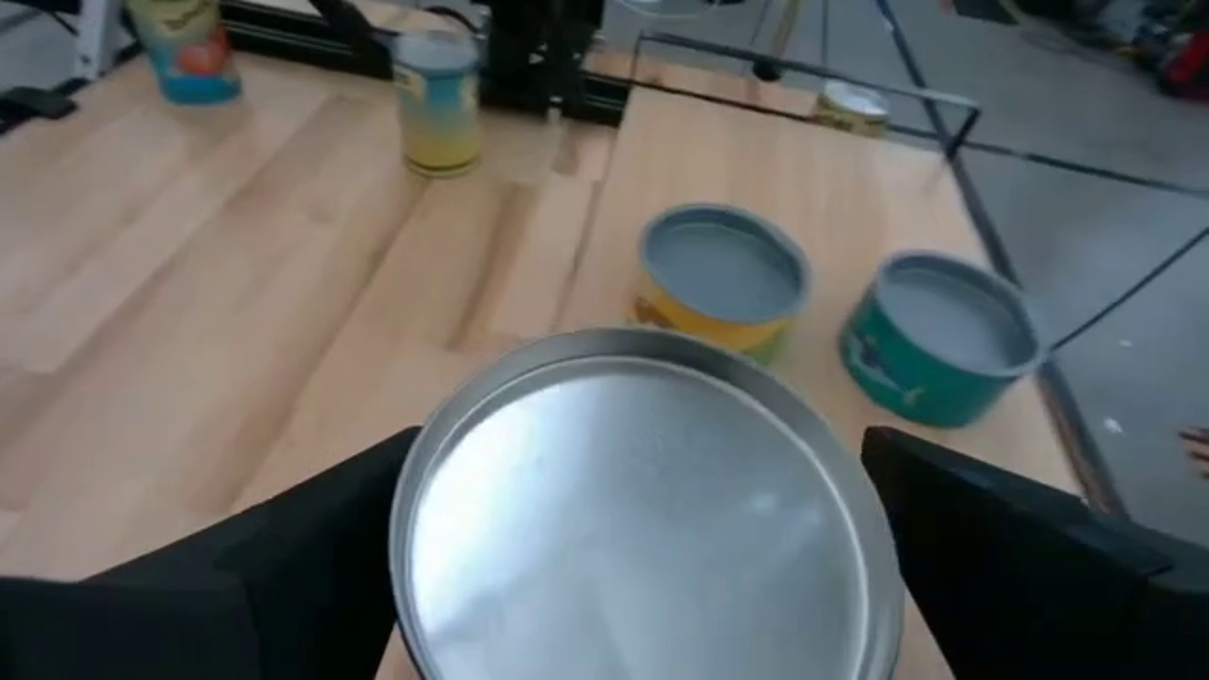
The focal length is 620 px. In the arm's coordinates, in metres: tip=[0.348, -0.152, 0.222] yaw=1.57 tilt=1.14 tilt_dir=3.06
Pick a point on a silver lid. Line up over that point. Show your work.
Silver lid: pixel (639, 529)
Where the gripper would land: (661, 448)
Offset right in the image ~ -0.005 m
Offset up in the image ~ -0.017 m
Image right, in the arm's axes = (cos(yaw), sin(yaw)) = (cos(1.57), sin(1.57)) = (0.001, 1.000)
Image up, in the arm's axes = (-sin(yaw), cos(yaw)) = (-1.000, 0.001)
Move = offset right * image right + offset up * image up = -0.005 * (0.001, 1.000) + (-0.017) * (-1.000, 0.001) = (0.017, -0.005) m
Goal = tip + move = (0.348, -0.152) + (0.017, -0.005) = (0.365, -0.157) m
Length of the move = sqrt(0.017**2 + (-0.005)**2) = 0.018 m
Lined up before moving (within 0.02 m)? 0.018 < 0.02, so yes
